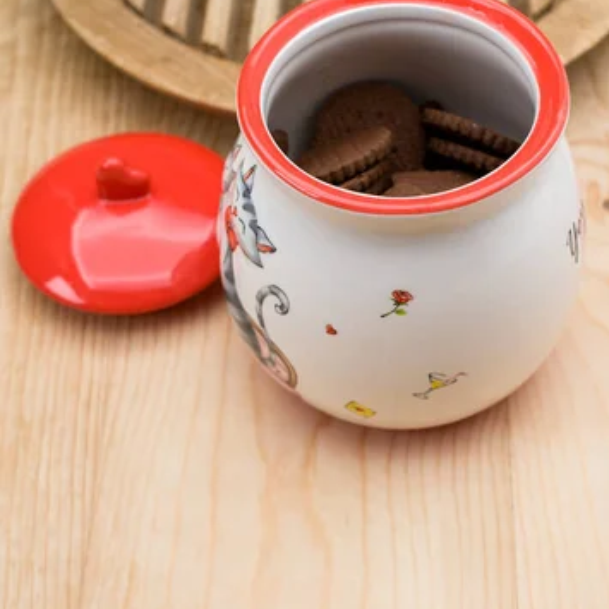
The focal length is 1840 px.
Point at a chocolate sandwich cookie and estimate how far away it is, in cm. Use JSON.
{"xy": [373, 114], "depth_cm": 75.6}
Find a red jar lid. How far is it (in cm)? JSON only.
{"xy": [122, 223], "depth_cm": 79.6}
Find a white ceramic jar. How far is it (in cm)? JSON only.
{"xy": [403, 256], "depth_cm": 66.6}
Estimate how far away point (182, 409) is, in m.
0.768
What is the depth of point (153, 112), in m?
0.868
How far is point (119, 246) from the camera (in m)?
0.791
